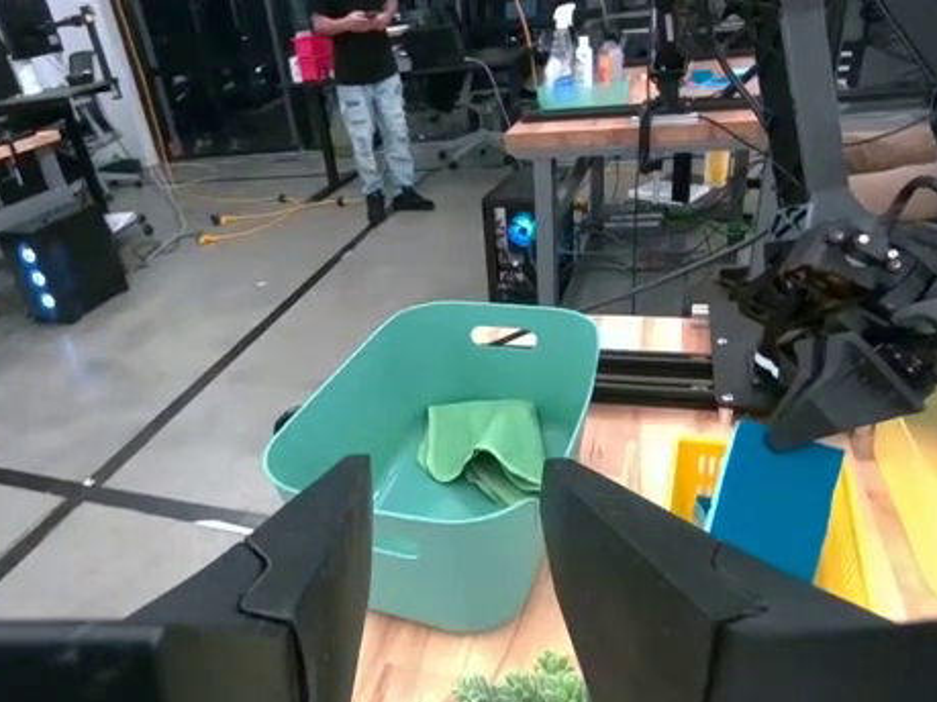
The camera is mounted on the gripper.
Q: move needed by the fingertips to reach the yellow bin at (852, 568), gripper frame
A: Right by 26.0 cm, down by 19.0 cm, forward by 23.6 cm.
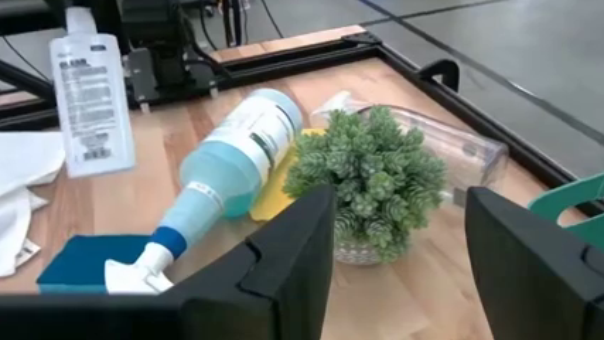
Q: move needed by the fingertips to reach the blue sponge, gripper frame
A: Left by 28.0 cm, down by 22.7 cm, forward by 25.8 cm.
